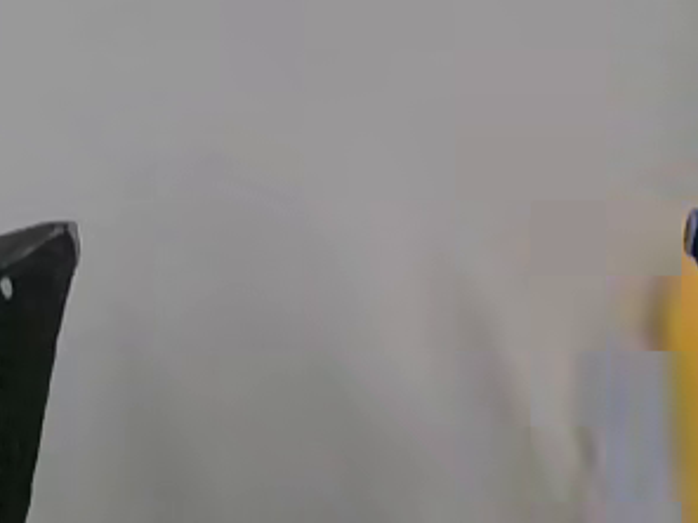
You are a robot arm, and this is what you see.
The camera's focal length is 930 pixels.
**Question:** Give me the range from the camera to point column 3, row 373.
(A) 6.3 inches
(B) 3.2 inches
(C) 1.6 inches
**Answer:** B

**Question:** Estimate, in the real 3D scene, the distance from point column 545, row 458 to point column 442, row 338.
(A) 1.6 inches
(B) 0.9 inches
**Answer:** A

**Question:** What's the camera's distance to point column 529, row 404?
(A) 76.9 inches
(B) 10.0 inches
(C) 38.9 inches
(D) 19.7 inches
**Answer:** B

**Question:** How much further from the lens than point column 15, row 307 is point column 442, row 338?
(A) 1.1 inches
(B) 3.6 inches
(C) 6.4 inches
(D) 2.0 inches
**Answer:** C

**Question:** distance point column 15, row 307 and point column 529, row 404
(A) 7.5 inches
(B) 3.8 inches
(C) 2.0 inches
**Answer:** A

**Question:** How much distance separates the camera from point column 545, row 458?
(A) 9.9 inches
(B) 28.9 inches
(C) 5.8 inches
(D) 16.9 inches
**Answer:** A

